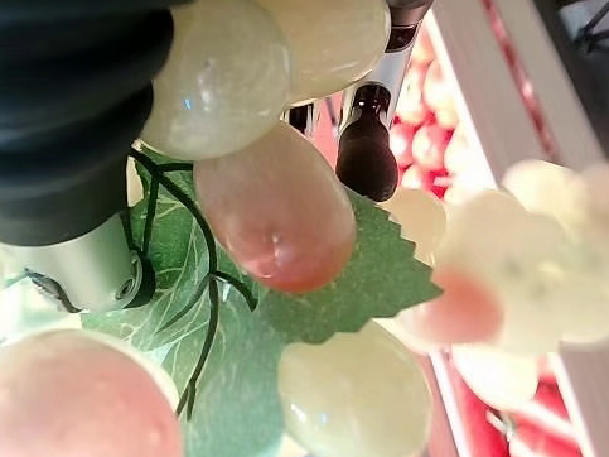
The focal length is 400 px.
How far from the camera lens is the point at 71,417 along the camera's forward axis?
0.206ft

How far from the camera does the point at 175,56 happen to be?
0.06 m

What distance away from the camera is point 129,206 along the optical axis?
77 millimetres

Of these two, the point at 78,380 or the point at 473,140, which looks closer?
the point at 78,380

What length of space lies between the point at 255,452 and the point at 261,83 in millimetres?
74

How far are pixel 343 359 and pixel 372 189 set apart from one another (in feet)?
0.16

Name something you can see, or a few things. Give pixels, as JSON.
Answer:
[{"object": "grapes", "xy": [279, 208]}]

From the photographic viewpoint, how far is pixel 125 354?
75 millimetres

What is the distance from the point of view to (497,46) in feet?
1.32

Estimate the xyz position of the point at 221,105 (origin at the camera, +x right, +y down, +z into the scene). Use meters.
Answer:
(-0.014, -0.021, 0.066)

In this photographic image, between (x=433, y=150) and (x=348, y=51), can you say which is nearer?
(x=348, y=51)

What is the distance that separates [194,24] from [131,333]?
65 mm

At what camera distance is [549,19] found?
0.44 meters

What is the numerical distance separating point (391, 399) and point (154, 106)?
0.252ft

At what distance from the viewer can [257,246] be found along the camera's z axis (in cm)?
7.6

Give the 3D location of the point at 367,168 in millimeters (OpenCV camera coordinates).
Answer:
(19, -18, 123)

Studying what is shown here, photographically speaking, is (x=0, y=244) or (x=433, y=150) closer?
(x=0, y=244)

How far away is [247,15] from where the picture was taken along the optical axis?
2.70 inches
